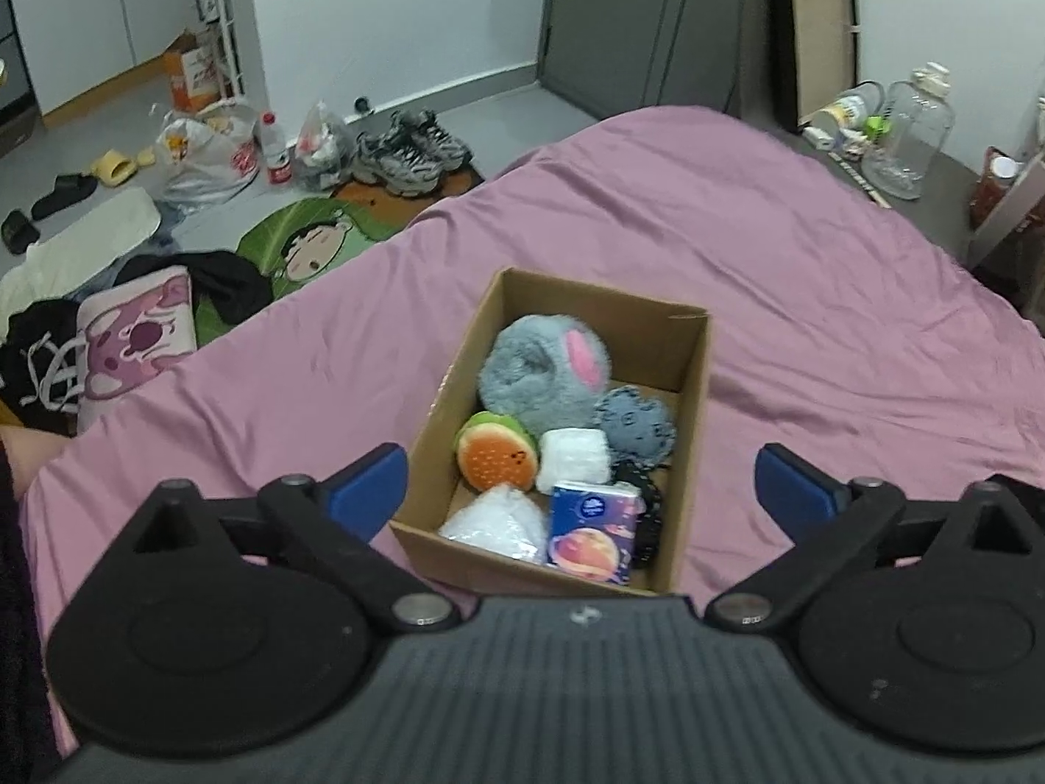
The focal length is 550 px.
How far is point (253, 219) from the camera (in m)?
1.112
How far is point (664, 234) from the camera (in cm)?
54.2
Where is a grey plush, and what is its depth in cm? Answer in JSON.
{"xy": [529, 380], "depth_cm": 34.8}
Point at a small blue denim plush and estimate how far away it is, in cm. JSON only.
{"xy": [635, 423], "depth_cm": 35.9}
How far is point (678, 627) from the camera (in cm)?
5.6
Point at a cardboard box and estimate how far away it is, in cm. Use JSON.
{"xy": [656, 343], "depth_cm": 38.5}
